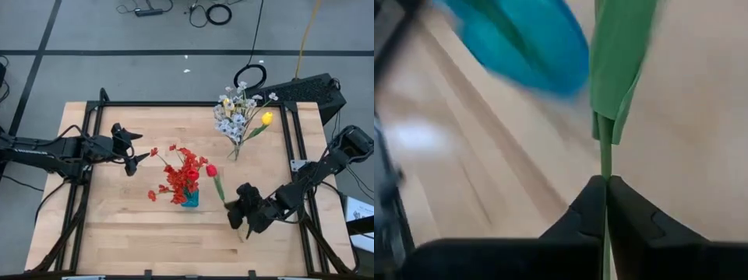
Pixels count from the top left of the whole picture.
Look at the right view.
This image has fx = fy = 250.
Tell me how far into the scene the blue vase at [520, 39] sits, measured from the camera. (in mm) Format: JSON
Answer: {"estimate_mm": 162}
Tell me how far into the scene the green leaf at [619, 54] sits, measured from the camera. (in mm) Format: JSON
Answer: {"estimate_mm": 92}
Tell me how far into the scene the point at [427, 162] sits, measured from the camera. (in mm) Format: JSON
Answer: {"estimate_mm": 338}
Tell me how far into the scene the point at [639, 236] sits, measured from the camera. (in mm) Format: JSON
Answer: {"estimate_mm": 61}
Tell me how far into the scene the point at [667, 192] sits, measured from the camera. (in mm) Format: JSON
Answer: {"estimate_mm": 157}
Tell me how far into the scene the point at [559, 149] sits, measured from the camera. (in mm) Format: JSON
Answer: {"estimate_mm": 218}
